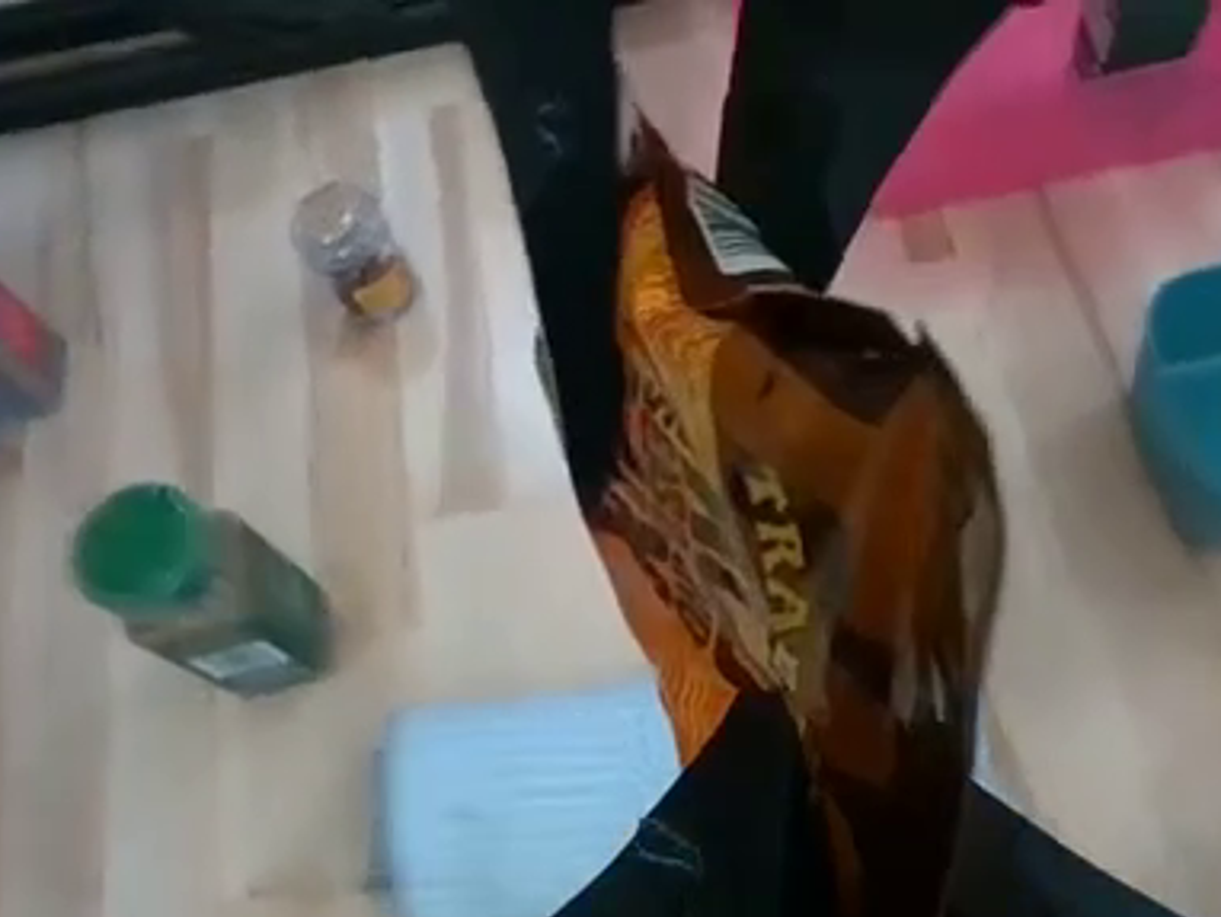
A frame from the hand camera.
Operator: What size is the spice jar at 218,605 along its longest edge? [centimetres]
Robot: The longest visible dimension of the spice jar at 218,605 is 10.2 cm.
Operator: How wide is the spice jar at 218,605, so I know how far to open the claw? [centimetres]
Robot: The width of the spice jar at 218,605 is 5.3 cm.
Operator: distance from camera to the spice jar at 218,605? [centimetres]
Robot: The spice jar at 218,605 sits 34.8 cm from the camera.
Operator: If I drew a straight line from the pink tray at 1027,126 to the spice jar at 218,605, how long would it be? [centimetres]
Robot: A string stretched from the pink tray at 1027,126 to the spice jar at 218,605 would measure 37.9 cm.
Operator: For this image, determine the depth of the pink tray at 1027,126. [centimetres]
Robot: The distance between the lens and the pink tray at 1027,126 is 45.1 cm.
